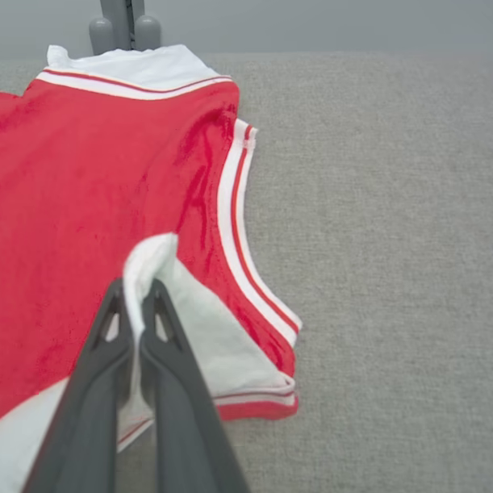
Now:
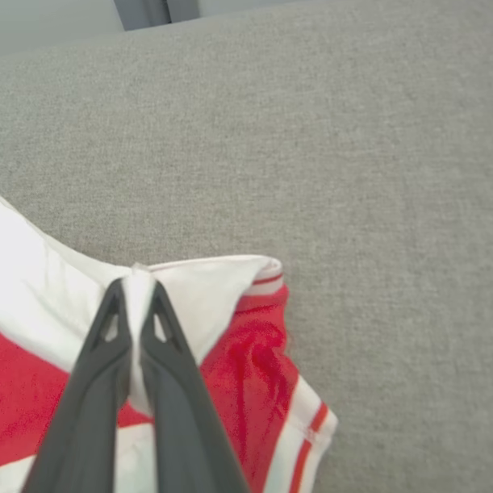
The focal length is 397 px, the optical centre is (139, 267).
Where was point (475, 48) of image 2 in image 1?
[368, 95]
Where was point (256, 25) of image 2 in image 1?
[218, 63]
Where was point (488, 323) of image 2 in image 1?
[372, 265]
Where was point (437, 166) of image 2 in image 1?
[341, 167]
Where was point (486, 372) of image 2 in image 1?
[371, 295]
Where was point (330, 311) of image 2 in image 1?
[269, 255]
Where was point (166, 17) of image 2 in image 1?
hidden
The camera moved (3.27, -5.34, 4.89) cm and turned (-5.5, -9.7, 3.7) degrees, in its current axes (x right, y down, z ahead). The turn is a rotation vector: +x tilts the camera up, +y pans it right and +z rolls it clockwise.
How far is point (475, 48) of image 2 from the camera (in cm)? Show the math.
Same point in image 1: (368, 95)
Lens distortion: too large to triangulate
Depth ≈ 20.1 cm
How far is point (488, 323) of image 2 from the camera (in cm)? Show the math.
Same point in image 1: (372, 265)
Lens distortion: too large to triangulate
Depth ≈ 15.1 cm
